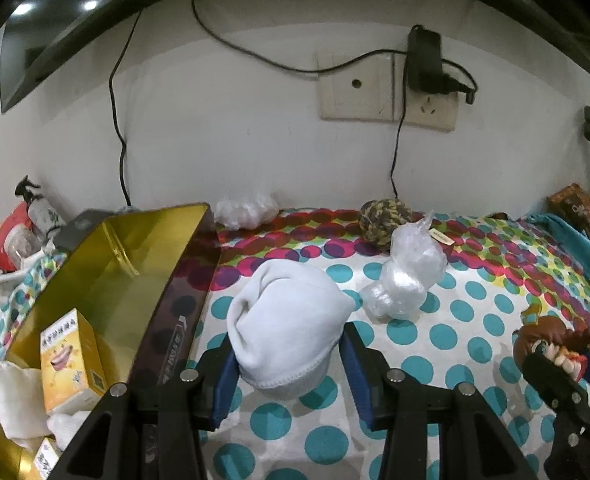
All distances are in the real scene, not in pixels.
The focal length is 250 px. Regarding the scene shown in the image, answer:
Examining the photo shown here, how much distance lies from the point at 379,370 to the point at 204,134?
0.312 m

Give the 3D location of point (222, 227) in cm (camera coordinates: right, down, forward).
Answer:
(-9.0, -1.6, 30.0)

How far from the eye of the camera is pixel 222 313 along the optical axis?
0.190m

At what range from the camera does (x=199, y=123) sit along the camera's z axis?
0.901 feet

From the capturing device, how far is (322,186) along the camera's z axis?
314mm

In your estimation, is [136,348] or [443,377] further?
[136,348]

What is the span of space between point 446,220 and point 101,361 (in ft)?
1.368

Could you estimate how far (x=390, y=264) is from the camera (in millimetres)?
170

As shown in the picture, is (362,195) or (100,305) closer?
(100,305)

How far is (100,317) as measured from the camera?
0.586 ft

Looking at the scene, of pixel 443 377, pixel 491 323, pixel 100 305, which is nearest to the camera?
pixel 443 377

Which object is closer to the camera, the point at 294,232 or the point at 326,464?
the point at 326,464

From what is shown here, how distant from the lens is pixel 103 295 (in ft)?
0.663

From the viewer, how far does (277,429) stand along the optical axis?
0.369ft

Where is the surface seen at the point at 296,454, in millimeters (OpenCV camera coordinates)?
(1, 117, 98)

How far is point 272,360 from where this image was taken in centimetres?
9.1

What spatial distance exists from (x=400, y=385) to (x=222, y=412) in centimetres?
6.1

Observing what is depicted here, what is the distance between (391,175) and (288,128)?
14.1cm

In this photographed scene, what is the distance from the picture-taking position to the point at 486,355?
13.2 cm

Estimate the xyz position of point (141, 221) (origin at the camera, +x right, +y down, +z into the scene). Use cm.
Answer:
(-17.4, -2.4, 24.3)

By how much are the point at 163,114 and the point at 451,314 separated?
1.294ft

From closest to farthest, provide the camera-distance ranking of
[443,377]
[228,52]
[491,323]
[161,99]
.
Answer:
[443,377]
[491,323]
[228,52]
[161,99]

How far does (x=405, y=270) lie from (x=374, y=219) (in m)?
0.077
